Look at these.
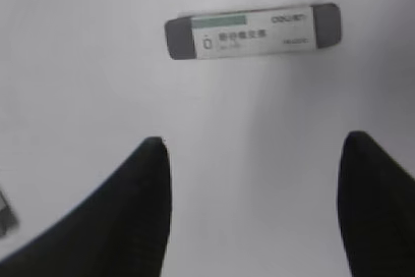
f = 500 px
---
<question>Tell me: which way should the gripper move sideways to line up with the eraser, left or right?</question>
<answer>Right</answer>
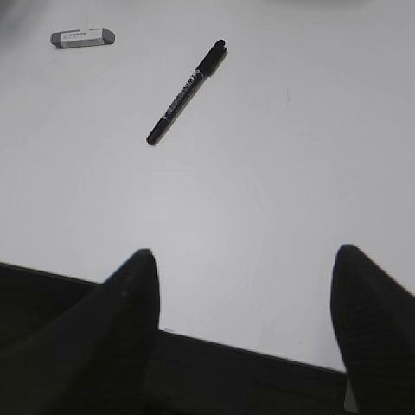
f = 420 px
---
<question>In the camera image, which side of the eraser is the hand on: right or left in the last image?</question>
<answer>Right</answer>
